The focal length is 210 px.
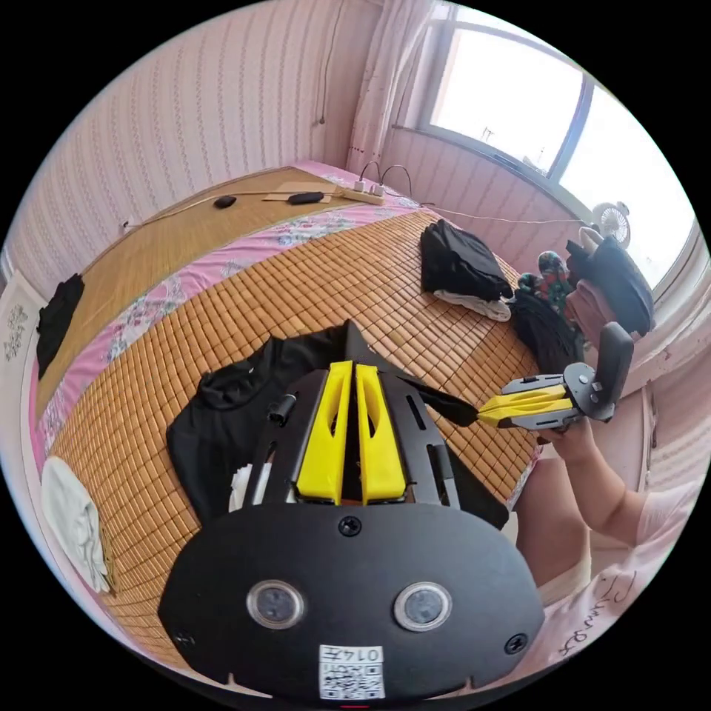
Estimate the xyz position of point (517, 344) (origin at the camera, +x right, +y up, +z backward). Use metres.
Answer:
(0.525, 0.059, -0.565)

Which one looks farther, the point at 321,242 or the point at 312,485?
the point at 321,242

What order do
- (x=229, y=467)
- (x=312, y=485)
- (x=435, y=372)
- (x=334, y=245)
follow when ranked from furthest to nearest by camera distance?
(x=334, y=245) → (x=435, y=372) → (x=229, y=467) → (x=312, y=485)

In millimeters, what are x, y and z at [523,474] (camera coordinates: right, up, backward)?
(428, -286, -386)

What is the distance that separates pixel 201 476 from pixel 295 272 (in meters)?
0.582

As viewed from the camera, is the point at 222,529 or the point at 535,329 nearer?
the point at 222,529

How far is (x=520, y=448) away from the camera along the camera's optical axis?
1.370ft

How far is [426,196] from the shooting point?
1.347 meters

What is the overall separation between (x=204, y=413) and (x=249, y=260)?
0.500 m

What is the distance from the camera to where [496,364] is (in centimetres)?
51.9

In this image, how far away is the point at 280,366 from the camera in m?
0.438

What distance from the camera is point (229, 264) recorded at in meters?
0.572

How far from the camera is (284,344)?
0.457m

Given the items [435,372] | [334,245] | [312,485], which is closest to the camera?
[312,485]

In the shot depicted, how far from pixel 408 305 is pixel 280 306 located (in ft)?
1.168

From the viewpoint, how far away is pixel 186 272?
53.8 cm

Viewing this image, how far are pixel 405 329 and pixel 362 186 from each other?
2.845 ft

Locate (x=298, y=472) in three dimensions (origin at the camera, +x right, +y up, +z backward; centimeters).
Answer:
(-2.0, -3.7, -6.4)

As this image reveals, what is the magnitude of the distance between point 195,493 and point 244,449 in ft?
0.502

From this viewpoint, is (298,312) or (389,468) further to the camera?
(298,312)

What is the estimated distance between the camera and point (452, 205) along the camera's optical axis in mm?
1258

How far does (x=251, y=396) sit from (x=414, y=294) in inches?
20.62

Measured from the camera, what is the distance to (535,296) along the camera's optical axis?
0.510m
